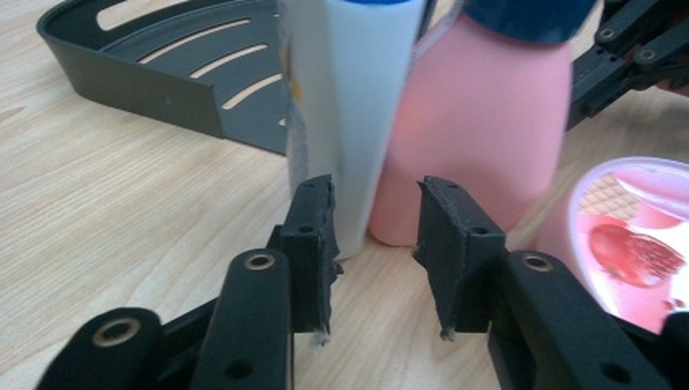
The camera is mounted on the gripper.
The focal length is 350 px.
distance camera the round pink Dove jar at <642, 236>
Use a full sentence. Relative to the camera, the round pink Dove jar at <642, 236> sits at a depth of 115mm.
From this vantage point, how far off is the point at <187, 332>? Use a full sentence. In this image, the depth of the point at <187, 332> is roughly 63mm.
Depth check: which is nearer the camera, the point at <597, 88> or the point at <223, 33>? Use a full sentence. Between the point at <597, 88> and the point at <223, 33>, the lens is nearest to the point at <597, 88>.
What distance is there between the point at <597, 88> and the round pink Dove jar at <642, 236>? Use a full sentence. From the point at <597, 88> to the round pink Dove jar at <642, 236> it is 78mm.
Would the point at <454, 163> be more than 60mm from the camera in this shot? Yes.
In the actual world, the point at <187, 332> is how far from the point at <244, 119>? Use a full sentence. The point at <187, 332> and the point at <244, 119> are 183mm apart.
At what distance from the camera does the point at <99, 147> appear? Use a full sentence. Relative to the camera, the point at <99, 147> sits at a depth of 208mm.
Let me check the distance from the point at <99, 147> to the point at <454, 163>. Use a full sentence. Taking depth into account, the point at <99, 147> and the point at <454, 163> are 202mm apart.
